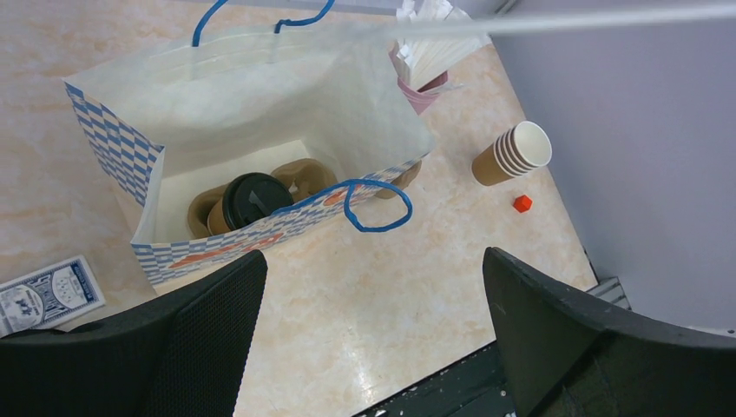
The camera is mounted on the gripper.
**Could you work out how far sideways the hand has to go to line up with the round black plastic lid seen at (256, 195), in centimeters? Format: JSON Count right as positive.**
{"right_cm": -13.6}

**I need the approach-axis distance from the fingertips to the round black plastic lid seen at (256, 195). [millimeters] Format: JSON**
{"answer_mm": 209}

